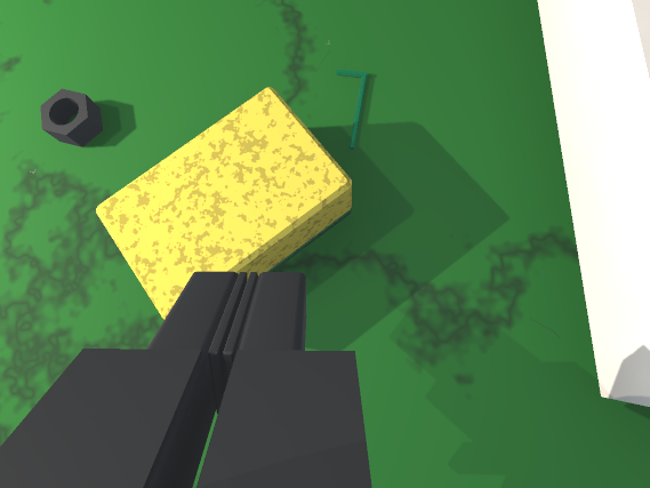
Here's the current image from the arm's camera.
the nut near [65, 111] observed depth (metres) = 0.219
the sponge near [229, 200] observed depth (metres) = 0.164
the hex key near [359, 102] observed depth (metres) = 0.212
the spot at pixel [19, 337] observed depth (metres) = 0.193
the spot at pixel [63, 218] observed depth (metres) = 0.208
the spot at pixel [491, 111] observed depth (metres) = 0.209
